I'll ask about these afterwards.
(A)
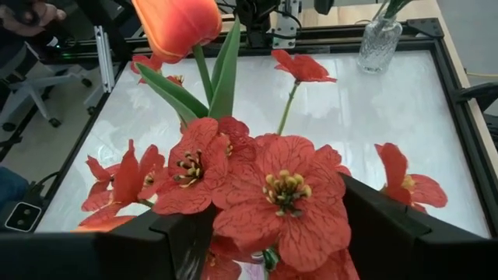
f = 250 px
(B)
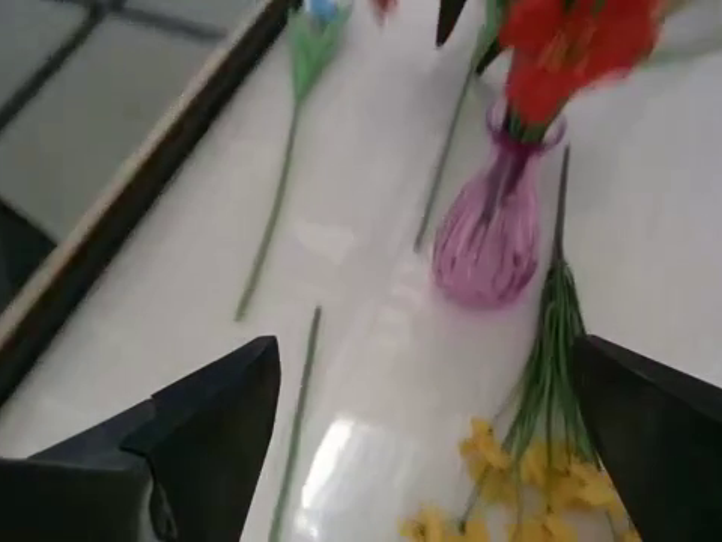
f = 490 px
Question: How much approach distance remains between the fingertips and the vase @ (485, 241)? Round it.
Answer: around 7 inches

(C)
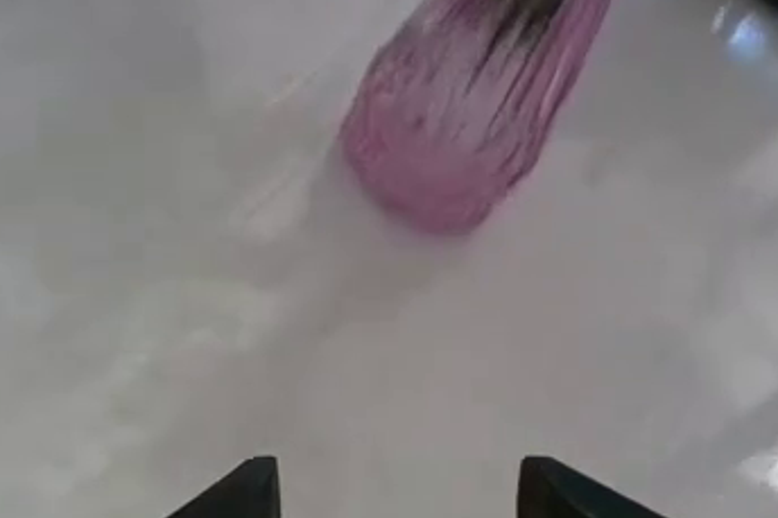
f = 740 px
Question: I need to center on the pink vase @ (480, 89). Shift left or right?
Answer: right

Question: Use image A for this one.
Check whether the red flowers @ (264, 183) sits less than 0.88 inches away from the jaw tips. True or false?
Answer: false

